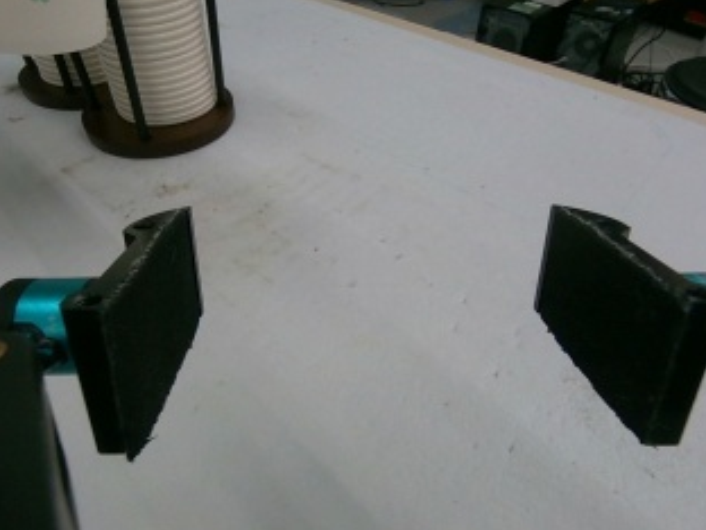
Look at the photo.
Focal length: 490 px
Who is nearer to the camera, the spot at (338, 182) or the spot at (329, 71)? Answer in JSON.

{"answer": "spot at (338, 182)"}

Who is nearer to the camera, the spot at (245, 207) or the spot at (539, 424)? Answer in JSON.

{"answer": "spot at (539, 424)"}

Who is nearer to the camera, the spot at (274, 460) or the spot at (320, 286)? Answer in JSON.

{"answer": "spot at (274, 460)"}

